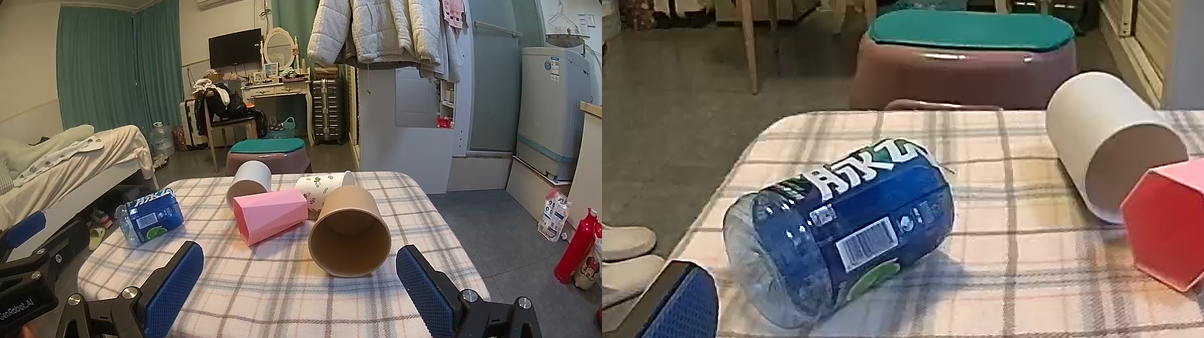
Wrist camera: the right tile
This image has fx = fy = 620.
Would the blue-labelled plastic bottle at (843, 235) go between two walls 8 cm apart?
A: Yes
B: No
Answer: A
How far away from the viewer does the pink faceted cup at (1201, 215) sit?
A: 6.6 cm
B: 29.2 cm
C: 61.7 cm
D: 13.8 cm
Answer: B
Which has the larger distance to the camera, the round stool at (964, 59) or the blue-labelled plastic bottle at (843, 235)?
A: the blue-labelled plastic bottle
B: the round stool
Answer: B
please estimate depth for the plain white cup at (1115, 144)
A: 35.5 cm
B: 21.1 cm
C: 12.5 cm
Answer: A
